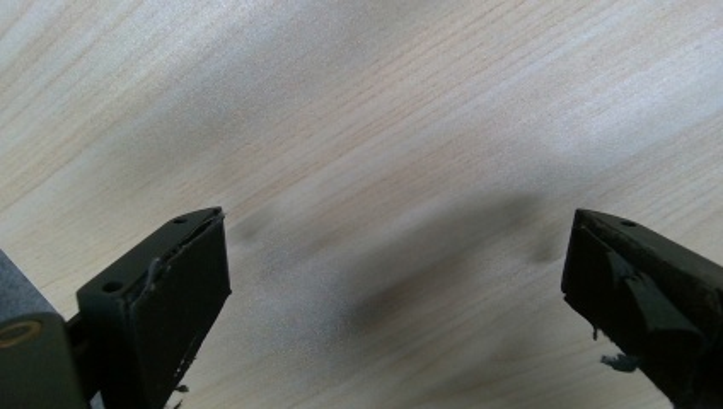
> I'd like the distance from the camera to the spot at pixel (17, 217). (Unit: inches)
Its depth is about 4.5 in.
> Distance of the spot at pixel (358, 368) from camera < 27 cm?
yes
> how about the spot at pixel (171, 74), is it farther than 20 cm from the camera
no
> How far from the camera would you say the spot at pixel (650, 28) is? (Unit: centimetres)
I'd estimate 9.2 cm.
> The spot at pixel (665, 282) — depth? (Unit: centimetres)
6.4 cm, roughly.
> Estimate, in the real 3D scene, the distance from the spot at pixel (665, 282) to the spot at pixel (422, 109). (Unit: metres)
Close to 0.065 m.
